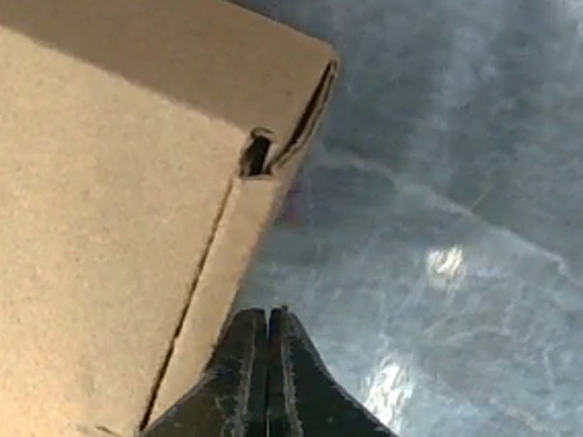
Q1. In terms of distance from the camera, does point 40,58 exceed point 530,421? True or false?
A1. False.

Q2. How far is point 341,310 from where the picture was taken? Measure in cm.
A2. That's 16.7 cm.

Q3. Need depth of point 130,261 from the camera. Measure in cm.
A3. It's roughly 11.3 cm from the lens.

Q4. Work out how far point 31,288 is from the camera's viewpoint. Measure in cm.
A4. Close to 11.6 cm.

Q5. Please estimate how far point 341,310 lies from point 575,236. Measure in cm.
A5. roughly 4.8 cm

